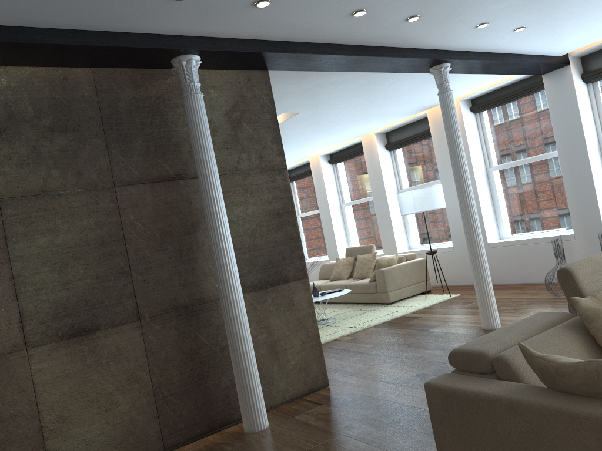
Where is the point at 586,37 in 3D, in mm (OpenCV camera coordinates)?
(3314, -2181, 6054)

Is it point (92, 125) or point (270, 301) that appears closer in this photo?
point (92, 125)

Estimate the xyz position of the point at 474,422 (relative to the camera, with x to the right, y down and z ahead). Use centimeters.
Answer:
(76, 86, 228)

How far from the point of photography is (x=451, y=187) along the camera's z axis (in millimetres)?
8684

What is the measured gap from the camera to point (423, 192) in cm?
775

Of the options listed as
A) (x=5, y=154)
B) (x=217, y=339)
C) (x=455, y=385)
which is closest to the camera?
(x=455, y=385)

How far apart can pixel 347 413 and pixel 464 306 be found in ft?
12.1

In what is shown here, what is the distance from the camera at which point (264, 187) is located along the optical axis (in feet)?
14.9

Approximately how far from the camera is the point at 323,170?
11.5 metres

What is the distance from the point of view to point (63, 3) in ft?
10.1

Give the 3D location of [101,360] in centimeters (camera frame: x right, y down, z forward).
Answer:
(-140, 95, 367)

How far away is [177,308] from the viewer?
401cm

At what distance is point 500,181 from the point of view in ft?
27.2

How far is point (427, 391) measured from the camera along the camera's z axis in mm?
2489

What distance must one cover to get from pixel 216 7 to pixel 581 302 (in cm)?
285

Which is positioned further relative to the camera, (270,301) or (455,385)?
(270,301)

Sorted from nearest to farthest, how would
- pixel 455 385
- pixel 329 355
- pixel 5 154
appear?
1. pixel 455 385
2. pixel 5 154
3. pixel 329 355

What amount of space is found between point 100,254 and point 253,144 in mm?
1594

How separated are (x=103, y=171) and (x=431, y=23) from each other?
3046 millimetres

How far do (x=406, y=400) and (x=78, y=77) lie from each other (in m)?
3.43

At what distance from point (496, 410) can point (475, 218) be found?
12.1 ft

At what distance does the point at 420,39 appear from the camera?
4.95m

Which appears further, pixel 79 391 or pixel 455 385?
pixel 79 391
